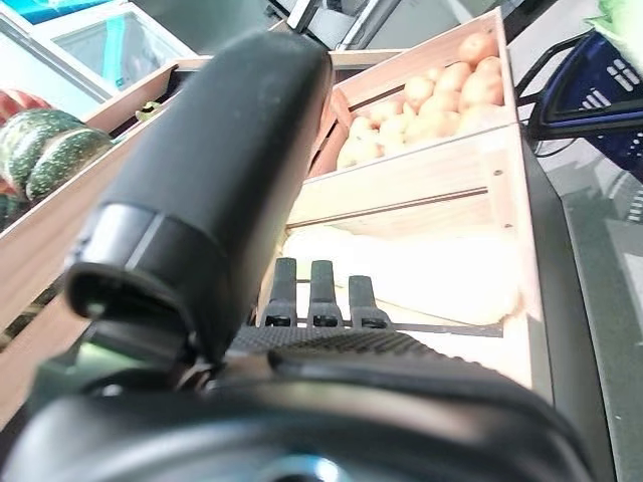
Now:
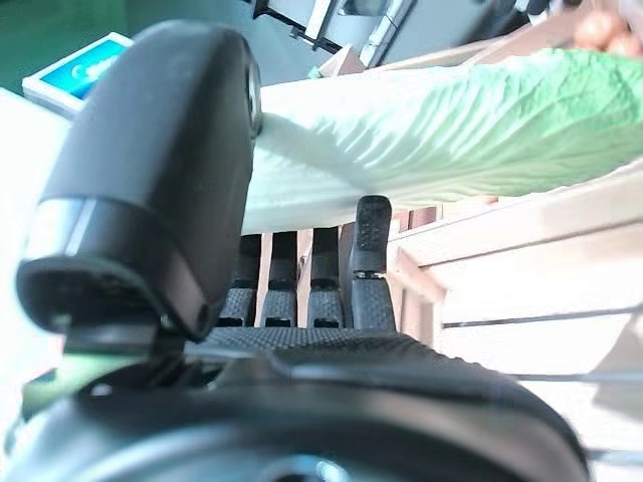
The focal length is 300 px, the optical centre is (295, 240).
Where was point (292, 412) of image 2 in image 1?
on the gripper
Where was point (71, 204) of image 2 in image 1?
moved
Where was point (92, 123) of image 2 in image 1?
moved
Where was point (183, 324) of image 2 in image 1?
on the gripper
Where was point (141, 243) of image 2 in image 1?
on the gripper
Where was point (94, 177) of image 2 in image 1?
moved
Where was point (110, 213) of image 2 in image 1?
moved
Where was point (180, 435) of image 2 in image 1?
on the gripper
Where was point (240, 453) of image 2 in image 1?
on the gripper
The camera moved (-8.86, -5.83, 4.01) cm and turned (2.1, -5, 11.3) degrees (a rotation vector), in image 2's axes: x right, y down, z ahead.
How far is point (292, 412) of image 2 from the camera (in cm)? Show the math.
Match in image 1: it moves with the camera, so can't triangulate
Depth by eye ≈ 4.3 cm
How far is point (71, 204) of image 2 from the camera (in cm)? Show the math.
Match in image 1: it moved, so can't triangulate
Depth by eye ≈ 4.0 cm
